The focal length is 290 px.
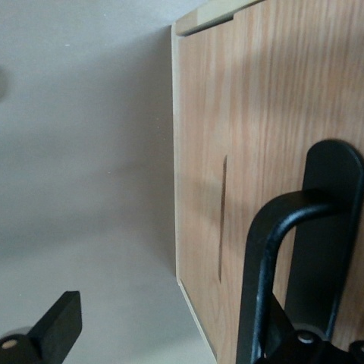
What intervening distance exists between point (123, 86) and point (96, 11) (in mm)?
74

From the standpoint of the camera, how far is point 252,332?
12.6 centimetres

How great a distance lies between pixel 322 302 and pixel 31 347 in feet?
0.397

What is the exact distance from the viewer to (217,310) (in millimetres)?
281

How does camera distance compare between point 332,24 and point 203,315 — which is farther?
point 203,315

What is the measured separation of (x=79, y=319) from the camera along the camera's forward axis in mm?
146

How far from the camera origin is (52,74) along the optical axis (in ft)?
0.992

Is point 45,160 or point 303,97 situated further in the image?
point 45,160

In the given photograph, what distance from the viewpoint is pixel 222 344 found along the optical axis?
27.4 centimetres

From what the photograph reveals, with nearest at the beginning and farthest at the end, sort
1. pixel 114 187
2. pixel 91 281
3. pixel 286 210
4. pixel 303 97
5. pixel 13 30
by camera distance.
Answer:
pixel 286 210
pixel 303 97
pixel 13 30
pixel 114 187
pixel 91 281

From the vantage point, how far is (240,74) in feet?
0.630

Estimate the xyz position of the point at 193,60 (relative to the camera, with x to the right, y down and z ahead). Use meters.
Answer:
(0.011, -0.112, 0.272)

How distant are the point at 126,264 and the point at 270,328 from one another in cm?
30.8

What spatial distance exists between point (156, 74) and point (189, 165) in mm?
110

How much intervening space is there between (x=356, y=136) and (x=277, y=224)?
0.045 metres

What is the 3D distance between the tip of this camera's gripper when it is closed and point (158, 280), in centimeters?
27.6

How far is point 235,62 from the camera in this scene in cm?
19.7

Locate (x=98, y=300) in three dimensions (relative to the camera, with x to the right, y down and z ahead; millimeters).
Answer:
(-116, 164, 405)

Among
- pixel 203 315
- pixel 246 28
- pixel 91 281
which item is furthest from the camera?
pixel 91 281

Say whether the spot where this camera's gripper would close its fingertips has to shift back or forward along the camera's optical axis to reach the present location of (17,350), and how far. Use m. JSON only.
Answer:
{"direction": "back", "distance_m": 0.065}

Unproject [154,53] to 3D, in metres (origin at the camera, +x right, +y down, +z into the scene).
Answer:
(-0.030, -0.140, 0.325)

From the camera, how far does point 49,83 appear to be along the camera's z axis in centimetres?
30.4

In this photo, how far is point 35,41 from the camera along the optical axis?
11.40 inches

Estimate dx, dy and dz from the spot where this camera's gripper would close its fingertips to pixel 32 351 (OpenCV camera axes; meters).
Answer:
(-0.041, 0.001, -0.066)

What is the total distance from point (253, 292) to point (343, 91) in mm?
89

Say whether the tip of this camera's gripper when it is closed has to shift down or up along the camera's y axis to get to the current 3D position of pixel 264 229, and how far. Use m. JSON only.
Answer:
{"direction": "up", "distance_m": 0.036}
